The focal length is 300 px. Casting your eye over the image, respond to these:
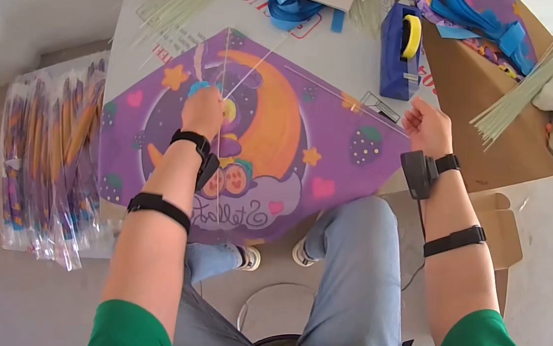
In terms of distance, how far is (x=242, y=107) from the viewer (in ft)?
1.995

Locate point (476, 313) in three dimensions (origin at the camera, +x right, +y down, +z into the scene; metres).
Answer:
(0.222, 0.176, 0.268)

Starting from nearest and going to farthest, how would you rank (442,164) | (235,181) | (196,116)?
(442,164)
(196,116)
(235,181)

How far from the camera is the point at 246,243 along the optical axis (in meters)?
0.626

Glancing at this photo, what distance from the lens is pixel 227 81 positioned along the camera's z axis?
2.013ft

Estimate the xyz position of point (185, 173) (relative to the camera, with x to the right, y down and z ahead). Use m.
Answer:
(-0.126, 0.003, 0.406)

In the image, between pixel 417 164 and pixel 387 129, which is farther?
pixel 387 129

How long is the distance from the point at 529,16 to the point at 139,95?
111.8cm

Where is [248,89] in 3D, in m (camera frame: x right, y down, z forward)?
(-0.061, -0.170, 0.611)

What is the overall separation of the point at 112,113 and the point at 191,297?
0.421 m

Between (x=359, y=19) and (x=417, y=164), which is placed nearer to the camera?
(x=417, y=164)

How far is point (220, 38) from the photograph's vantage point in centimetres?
62.4

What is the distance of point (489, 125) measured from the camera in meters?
0.538

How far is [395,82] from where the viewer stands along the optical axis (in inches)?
21.51

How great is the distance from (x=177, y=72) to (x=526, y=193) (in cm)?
140.2

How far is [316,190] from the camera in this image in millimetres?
585

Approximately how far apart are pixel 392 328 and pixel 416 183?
28.1 centimetres

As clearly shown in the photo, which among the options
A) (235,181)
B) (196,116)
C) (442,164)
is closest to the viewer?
(442,164)

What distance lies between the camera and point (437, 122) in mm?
416

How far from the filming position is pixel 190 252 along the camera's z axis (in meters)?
0.681

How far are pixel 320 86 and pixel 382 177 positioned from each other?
0.231 metres

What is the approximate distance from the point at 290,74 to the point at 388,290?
0.469 metres

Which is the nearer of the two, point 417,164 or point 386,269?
point 417,164
